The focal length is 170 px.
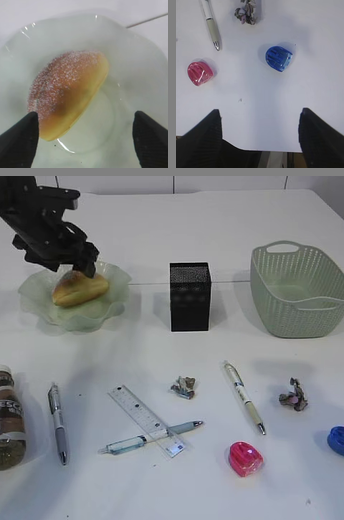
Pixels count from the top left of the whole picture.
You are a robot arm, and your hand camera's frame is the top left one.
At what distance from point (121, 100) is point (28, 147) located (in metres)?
0.146

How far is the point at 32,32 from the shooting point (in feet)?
0.620

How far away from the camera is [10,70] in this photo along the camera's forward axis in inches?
7.69

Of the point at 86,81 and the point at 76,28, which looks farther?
the point at 76,28

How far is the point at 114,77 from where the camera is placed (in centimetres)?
22.0

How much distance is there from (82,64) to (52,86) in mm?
37

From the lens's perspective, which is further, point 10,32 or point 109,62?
point 10,32

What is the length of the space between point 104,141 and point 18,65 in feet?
0.452

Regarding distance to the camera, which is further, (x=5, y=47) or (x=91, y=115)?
(x=91, y=115)

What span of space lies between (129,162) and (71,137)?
0.240ft

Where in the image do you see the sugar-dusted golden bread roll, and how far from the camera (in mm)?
(68, 93), 165 mm

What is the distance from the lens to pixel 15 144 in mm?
84

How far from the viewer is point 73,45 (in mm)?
202

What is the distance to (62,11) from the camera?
0.252 m

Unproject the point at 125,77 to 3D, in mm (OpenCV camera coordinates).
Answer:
(51, -8, 212)

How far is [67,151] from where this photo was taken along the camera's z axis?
214mm

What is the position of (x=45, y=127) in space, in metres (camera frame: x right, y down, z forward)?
(-0.038, 0.043, 0.172)

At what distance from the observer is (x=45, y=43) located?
0.653 ft
